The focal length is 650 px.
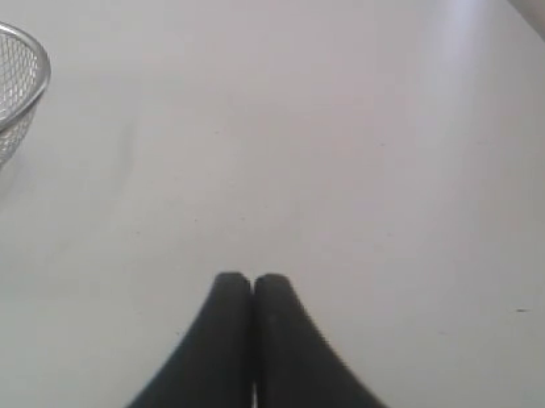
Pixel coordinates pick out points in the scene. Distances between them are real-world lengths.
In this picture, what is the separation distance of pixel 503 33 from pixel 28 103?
393 mm

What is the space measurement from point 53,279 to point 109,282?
0.095ft

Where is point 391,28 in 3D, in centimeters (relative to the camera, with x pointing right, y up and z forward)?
(10.2, 15.0, 55.1)

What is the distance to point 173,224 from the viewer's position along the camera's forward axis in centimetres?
36.4

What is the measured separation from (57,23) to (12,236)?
0.872 ft

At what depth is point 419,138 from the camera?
430mm

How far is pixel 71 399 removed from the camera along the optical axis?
28.1 cm

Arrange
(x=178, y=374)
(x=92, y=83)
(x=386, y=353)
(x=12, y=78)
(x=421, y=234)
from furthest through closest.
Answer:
(x=92, y=83)
(x=12, y=78)
(x=421, y=234)
(x=386, y=353)
(x=178, y=374)

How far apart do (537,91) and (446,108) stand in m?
0.073

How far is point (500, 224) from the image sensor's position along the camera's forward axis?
1.214 feet

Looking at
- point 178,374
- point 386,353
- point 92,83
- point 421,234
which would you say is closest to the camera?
point 178,374

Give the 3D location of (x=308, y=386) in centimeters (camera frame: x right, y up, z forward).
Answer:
(0.4, -2.2, 8.1)

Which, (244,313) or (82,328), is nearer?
(244,313)

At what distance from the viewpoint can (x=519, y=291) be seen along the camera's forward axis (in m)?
0.334

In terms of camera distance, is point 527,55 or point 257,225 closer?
point 257,225

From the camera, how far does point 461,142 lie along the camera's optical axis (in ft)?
1.400

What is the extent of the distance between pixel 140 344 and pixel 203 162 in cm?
13.8

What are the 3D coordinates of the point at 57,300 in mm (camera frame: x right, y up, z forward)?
(-106, -47, 321)

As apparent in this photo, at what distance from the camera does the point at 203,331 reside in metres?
0.096

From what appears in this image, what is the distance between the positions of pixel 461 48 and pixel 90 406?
1.298 feet

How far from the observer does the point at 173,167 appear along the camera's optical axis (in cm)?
40.1

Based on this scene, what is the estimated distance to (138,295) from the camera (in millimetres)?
324

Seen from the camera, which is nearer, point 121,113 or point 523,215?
point 523,215
